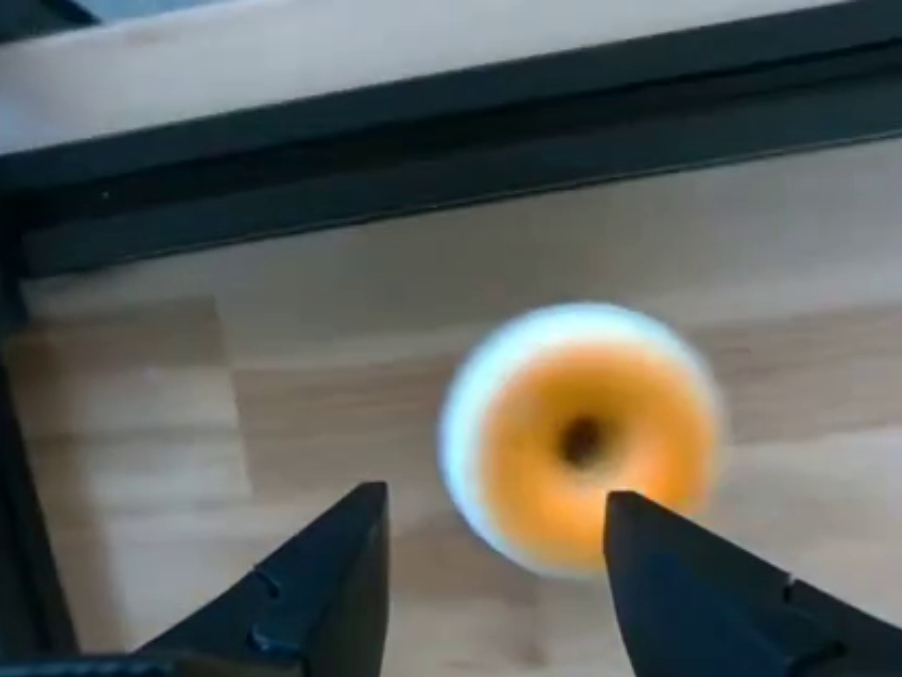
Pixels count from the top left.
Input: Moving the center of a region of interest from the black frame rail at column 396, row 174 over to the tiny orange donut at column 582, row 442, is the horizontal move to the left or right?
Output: right
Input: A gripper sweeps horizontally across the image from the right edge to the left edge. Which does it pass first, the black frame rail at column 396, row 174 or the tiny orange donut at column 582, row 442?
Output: the tiny orange donut
